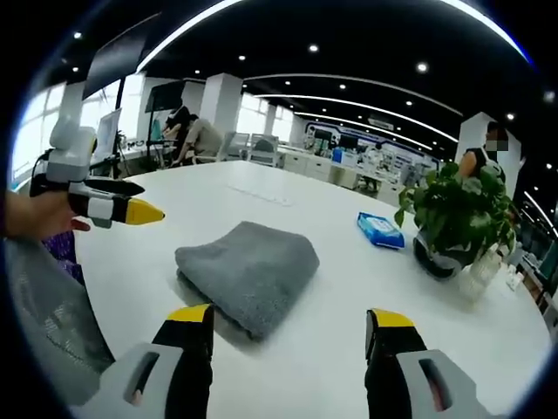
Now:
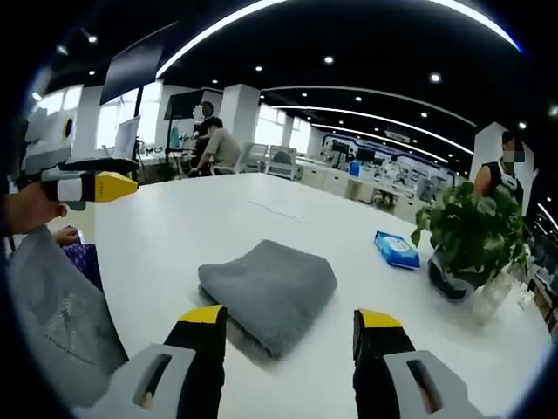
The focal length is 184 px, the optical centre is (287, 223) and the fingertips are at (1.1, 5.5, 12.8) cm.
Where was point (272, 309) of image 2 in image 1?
[252, 289]
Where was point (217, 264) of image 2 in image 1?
[195, 246]
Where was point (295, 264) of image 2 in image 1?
[275, 244]
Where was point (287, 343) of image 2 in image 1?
[268, 323]
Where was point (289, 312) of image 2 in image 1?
[269, 291]
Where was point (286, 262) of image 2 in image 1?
[266, 242]
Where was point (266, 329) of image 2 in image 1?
[246, 310]
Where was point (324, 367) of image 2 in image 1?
[309, 347]
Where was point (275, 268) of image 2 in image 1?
[254, 248]
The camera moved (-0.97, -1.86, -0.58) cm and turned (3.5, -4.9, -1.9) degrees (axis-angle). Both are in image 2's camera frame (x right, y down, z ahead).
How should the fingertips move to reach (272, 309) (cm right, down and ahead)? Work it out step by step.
In image 1: (252, 289)
Lens distortion: too large to triangulate
Depth ≈ 21.9 cm
Right of the camera ≈ -1.9 cm
Down from the camera ≈ 11.1 cm
From the fingertips = (right, down, depth) - fingertips = (-1.9, 11.1, 21.9) - (1.1, 5.5, 12.8) = (-3.0, 5.6, 9.1) cm
Between the fingers? no
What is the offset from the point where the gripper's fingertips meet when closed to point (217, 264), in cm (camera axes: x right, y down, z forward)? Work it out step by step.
In image 1: (195, 246)
Lens distortion: too large to triangulate
Depth ≈ 27.7 cm
Right of the camera ≈ -11.3 cm
Down from the camera ≈ 6.7 cm
From the fingertips = (right, down, depth) - fingertips = (-11.3, 6.7, 27.7) - (1.1, 5.5, 12.8) = (-12.4, 1.2, 14.9) cm
Between the fingers? no
